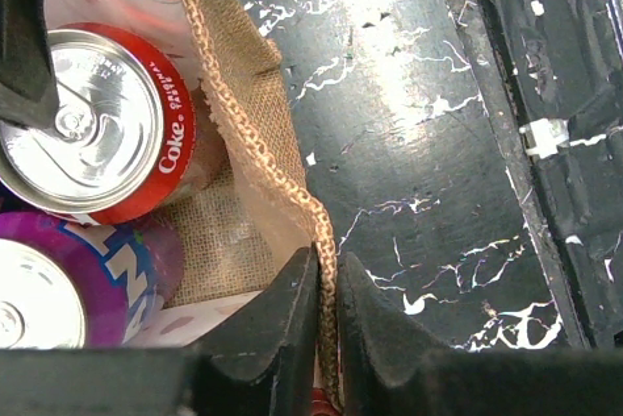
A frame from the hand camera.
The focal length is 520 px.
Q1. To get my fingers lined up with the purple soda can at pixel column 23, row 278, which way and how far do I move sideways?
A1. left 91 millimeters

